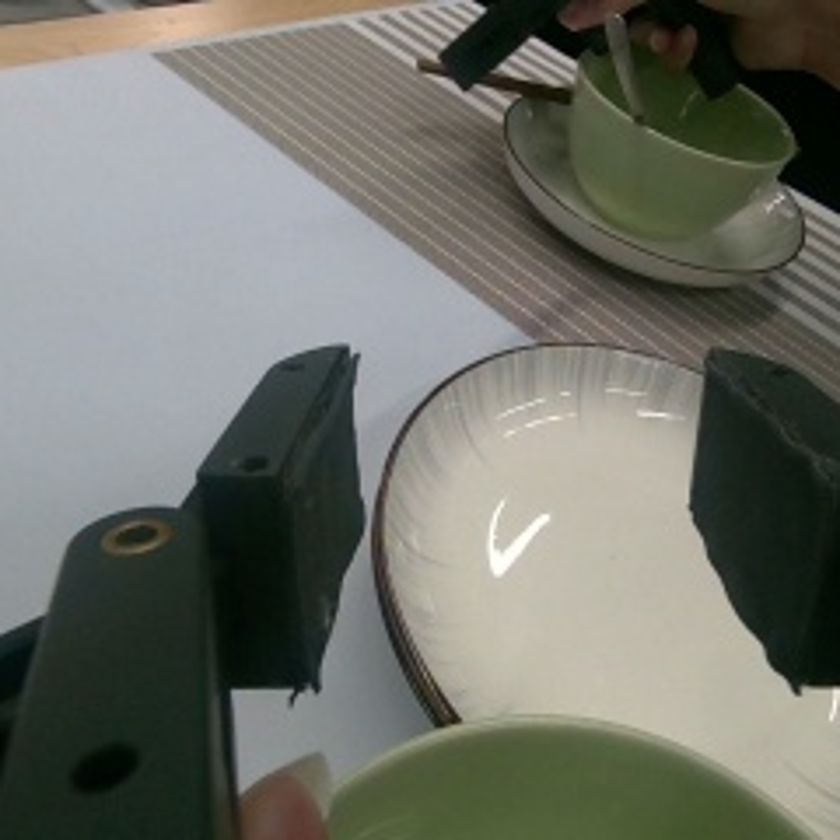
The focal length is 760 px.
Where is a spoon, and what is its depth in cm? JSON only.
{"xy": [624, 64], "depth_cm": 38.3}
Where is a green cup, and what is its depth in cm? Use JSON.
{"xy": [673, 173], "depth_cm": 36.7}
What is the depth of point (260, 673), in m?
0.08
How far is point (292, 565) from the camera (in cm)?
7.9
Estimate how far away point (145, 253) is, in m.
0.31
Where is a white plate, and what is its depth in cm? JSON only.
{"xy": [558, 614], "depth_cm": 23.8}
